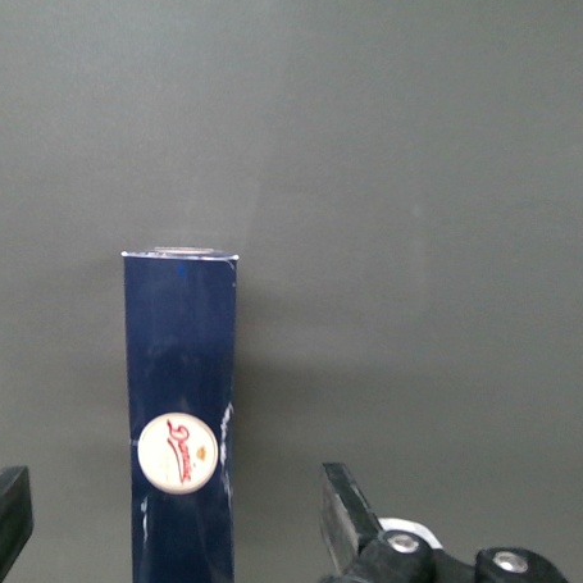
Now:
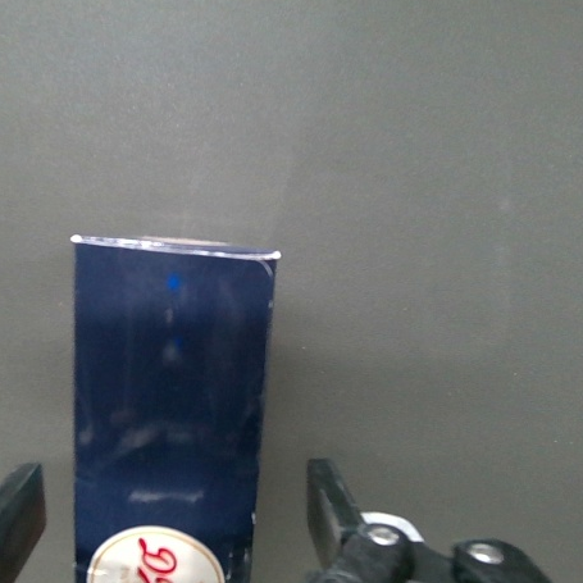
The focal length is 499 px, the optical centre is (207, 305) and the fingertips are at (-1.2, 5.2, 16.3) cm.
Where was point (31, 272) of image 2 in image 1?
[72, 276]
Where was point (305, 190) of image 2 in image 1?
[269, 207]
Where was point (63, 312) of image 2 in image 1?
[97, 304]
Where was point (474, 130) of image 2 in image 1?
[389, 154]
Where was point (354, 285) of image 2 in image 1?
[309, 274]
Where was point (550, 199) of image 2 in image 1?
[449, 203]
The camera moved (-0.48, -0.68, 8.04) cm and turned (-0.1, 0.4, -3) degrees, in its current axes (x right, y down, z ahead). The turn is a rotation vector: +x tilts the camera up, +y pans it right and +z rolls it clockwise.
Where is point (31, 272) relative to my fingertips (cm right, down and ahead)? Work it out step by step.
Match in image 1: (72, 276)
Lens distortion: small
Corrected for the turn = (72, 276) rotated by (0.1, -0.4, 3) degrees = (70, 268)
Shift in x = 70 - 31 = 39 px
Pixels from centre = 70 - 207 = -137 px
Depth = (focal length × move right - pixels from centre × move ahead) / shift = (499 × (-0.48) - (-137) × 8.04) / 39 = (-239.52 - (-1101.48)) / 39 = 861.96 / 39 = 22.1 cm
Right of the camera = (x - centre x) × depth / focal length = (31 - 207) × 22.1 / 499 = -7.8 cm
Down from the camera = (y - centre y) × depth / focal length = (272 - 305) × 22.1 / 499 = -1.5 cm
Offset = (right, down, depth) - fingertips = (-7.8, -1.5, 22.1) - (-1.2, 5.2, 16.3) = (-6.6, -6.7, 5.8) cm
Between the fingers? no
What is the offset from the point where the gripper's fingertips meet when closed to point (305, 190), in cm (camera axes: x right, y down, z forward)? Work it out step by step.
Match in image 1: (269, 207)
Lens distortion: small
Corrected for the turn = (269, 207) rotated by (0.1, -0.4, 3) degrees = (271, 209)
Shift in x = 271 - 305 = -34 px
Pixels from centre = 271 - 207 = 64 px
Depth = (focal length × move right - pixels from centre × move ahead) / shift = (499 × (-0.48) - 64 × 8.04) / (-34) = (-239.52 - 514.56) / (-34) = -754.08 / (-34) = 22.2 cm
Right of the camera = (x - centre x) × depth / focal length = (305 - 207) × 22.2 / 499 = 4.4 cm
Down from the camera = (y - centre y) × depth / focal length = (190 - 305) × 22.2 / 499 = -5.1 cm
Offset = (right, down, depth) - fingertips = (4.4, -5.1, 22.2) - (-1.2, 5.2, 16.3) = (5.6, -10.3, 5.9) cm
Between the fingers? no
